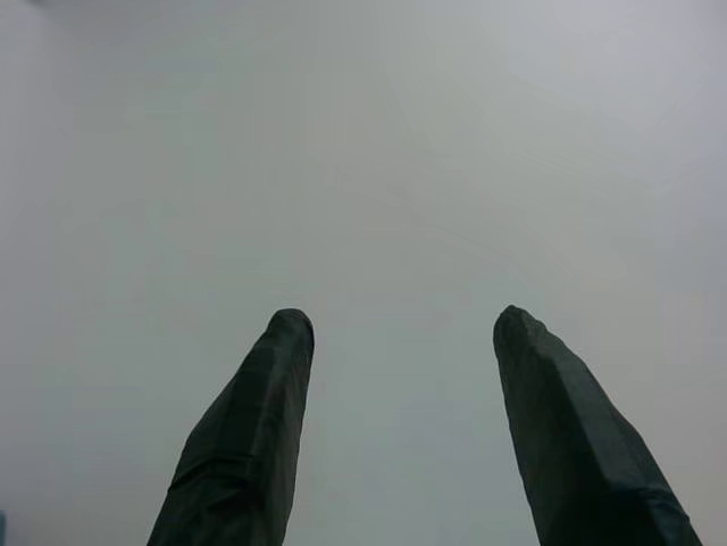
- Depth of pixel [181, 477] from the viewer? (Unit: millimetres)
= 87
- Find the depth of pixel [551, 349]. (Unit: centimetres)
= 8.3
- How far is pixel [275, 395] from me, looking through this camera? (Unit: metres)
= 0.076
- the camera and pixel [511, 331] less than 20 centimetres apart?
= Yes
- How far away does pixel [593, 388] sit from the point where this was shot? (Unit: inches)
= 2.9
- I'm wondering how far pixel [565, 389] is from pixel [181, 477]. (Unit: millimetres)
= 71
